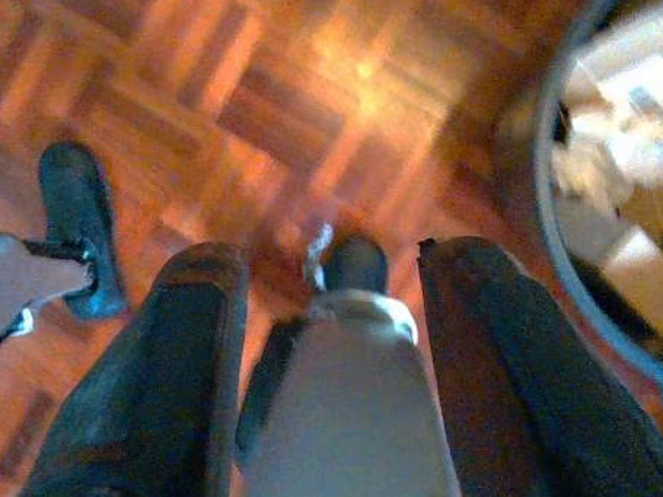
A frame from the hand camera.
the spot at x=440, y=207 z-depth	0.632 m
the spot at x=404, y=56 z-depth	0.614 m
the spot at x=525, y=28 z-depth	0.594 m
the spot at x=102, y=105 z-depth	0.651 m
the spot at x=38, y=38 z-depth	0.647 m
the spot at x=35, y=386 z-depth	0.696 m
